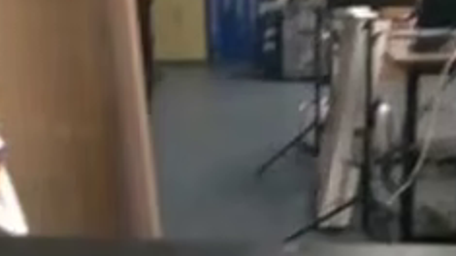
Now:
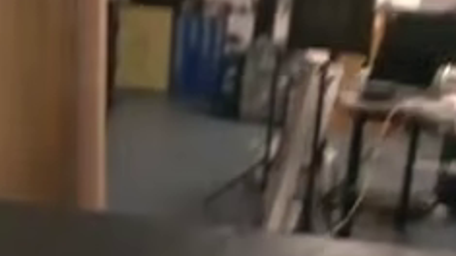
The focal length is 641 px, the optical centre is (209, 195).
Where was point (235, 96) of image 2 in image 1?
[277, 56]
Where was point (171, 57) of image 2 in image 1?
[207, 24]
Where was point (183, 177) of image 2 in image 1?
[234, 149]
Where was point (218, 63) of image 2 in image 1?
[255, 23]
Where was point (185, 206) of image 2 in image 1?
[239, 179]
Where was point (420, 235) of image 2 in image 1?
out of view
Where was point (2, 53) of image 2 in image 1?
[36, 54]
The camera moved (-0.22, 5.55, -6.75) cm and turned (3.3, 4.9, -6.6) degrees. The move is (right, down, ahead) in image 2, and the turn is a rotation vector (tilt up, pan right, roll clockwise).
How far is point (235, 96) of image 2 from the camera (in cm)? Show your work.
Match in image 1: (277, 56)
Lens distortion: small
With the camera's turn undone = (277, 56) rotated by (-3.3, -4.9, 6.6) degrees = (235, 100)
Disparity in y = 100 − 96 = 4 px, too small to triangulate
Depth ≈ 643.4 cm
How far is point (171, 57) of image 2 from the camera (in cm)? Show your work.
Match in image 1: (207, 24)
Lens distortion: small
With the camera's turn undone = (207, 24) rotated by (-3.3, -4.9, 6.6) degrees = (170, 60)
Disparity in y = 60 − 57 = 3 px, too small to triangulate
Depth ≈ 670.5 cm
